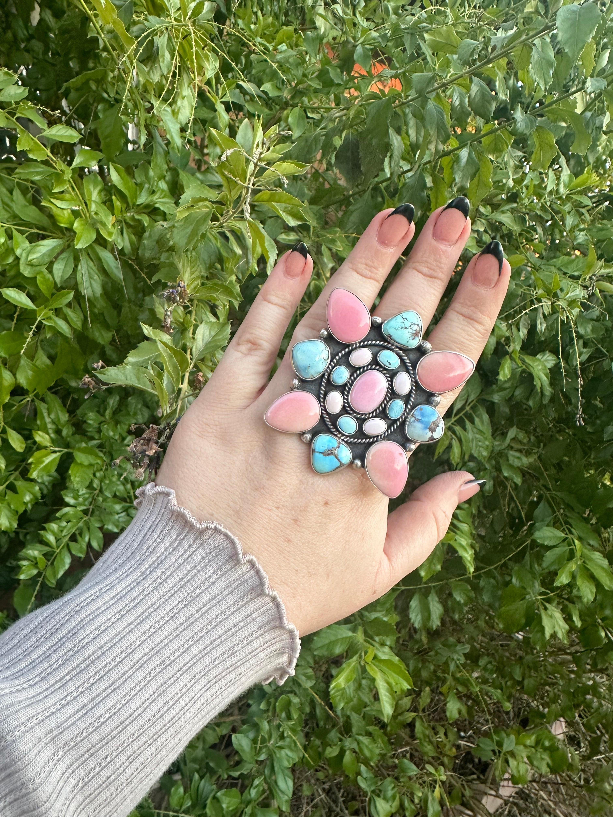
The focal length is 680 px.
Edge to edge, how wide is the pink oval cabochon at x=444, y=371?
1.5 centimetres
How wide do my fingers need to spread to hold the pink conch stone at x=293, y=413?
1.6 centimetres
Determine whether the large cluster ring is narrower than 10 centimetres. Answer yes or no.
yes
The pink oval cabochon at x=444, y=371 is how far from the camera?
25.7 centimetres
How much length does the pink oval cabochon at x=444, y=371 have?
2.2 centimetres
